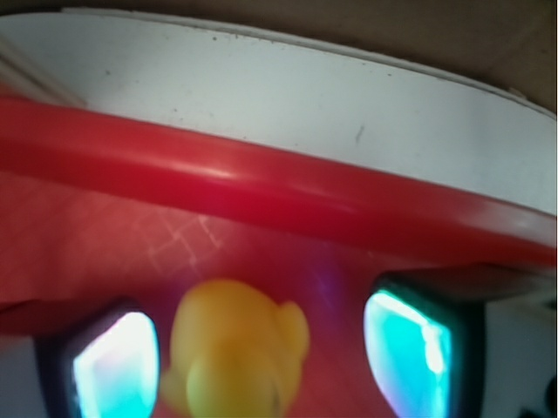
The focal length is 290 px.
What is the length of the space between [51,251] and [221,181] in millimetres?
51

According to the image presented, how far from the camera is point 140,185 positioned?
6.8 centimetres

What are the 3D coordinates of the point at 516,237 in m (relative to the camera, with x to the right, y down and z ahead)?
(0.057, 0.006, 0.061)

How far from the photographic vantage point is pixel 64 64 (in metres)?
0.084

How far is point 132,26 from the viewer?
8.7cm

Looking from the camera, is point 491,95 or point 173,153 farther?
point 491,95

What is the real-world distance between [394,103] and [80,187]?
95 mm

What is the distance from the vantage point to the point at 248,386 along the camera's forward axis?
1.86 inches

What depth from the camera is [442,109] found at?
89 mm

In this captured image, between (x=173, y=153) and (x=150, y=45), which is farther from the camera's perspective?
(x=150, y=45)

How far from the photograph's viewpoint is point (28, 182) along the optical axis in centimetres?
7.4

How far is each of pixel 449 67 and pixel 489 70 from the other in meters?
0.013

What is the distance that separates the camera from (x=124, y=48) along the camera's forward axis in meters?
0.086

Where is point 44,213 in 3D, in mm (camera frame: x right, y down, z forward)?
(-59, 0, 73)

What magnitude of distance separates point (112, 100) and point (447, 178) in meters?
0.105

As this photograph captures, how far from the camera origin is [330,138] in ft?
0.282

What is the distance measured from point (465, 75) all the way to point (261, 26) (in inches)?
2.69

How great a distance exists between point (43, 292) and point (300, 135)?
0.083 metres

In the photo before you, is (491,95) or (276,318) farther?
(491,95)

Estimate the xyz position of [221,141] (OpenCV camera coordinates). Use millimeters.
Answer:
(-9, -15, 61)

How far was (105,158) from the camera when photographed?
6.1 cm
